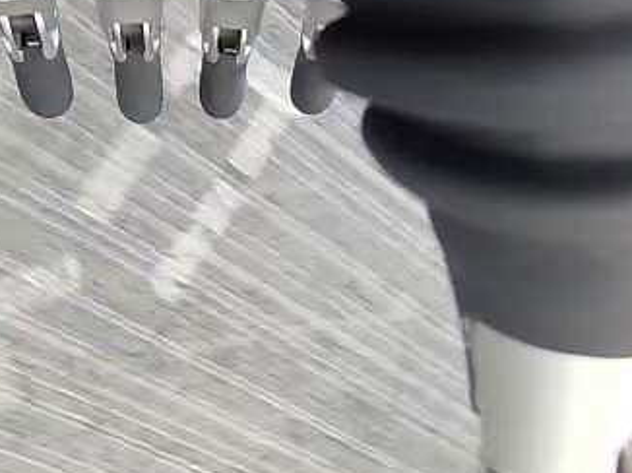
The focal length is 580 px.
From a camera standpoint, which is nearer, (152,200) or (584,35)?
(584,35)

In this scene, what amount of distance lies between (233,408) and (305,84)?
574 millimetres

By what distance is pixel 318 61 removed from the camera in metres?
0.077

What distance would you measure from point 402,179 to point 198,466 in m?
0.653

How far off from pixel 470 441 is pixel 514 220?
0.885 meters

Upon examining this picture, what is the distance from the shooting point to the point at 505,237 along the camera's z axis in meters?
0.073

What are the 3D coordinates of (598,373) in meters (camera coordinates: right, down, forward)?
(0.036, 0.017, 0.085)

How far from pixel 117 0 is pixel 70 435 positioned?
545 mm

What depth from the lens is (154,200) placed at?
0.587m

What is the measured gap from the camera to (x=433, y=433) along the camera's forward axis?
84.7cm

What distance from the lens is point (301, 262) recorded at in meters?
0.692

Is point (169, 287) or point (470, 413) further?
point (470, 413)

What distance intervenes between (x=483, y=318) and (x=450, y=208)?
19 millimetres

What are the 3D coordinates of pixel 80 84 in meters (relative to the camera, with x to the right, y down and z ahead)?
(-0.225, -0.146, 0.529)

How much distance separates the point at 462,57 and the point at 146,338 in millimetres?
589

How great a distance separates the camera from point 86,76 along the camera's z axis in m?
0.529

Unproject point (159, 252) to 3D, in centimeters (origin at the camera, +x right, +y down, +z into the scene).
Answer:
(-16.2, 1.5, 59.8)

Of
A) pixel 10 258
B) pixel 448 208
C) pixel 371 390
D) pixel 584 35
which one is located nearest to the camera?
pixel 584 35

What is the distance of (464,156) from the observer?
7.0 centimetres

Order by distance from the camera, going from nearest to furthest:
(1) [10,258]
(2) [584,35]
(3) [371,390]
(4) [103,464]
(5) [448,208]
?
(2) [584,35] → (5) [448,208] → (1) [10,258] → (4) [103,464] → (3) [371,390]

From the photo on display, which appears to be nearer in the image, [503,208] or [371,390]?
[503,208]

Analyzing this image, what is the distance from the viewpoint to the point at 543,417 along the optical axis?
9.7 centimetres

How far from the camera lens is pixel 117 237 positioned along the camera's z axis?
57.1 cm
